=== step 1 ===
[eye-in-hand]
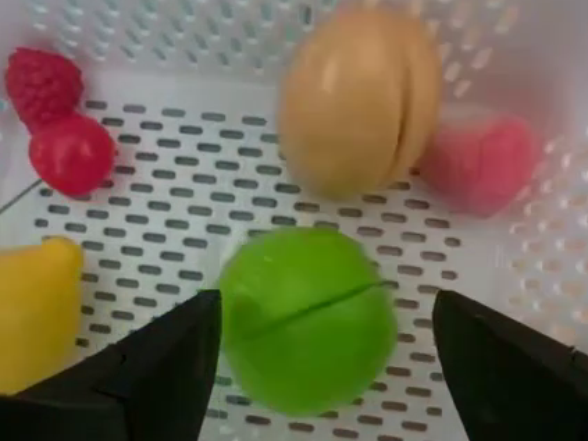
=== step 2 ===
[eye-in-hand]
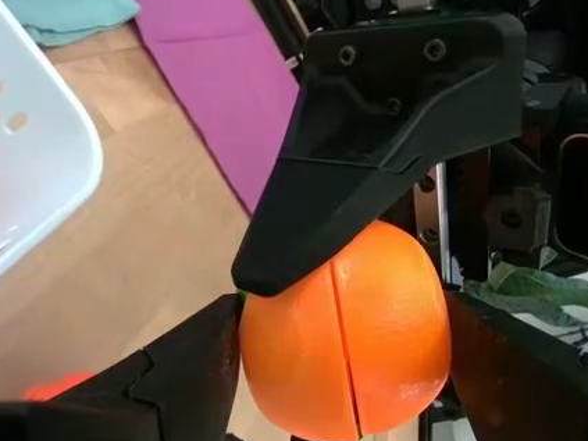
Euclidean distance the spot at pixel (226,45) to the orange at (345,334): 41.3 centimetres
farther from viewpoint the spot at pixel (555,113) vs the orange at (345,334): The spot at pixel (555,113)
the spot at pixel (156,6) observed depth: 36.4 centimetres
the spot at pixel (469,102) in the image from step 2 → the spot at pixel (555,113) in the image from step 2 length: 4.6 centimetres
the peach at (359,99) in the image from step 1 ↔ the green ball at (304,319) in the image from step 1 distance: 5.7 centimetres
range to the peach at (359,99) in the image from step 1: 11.6 centimetres
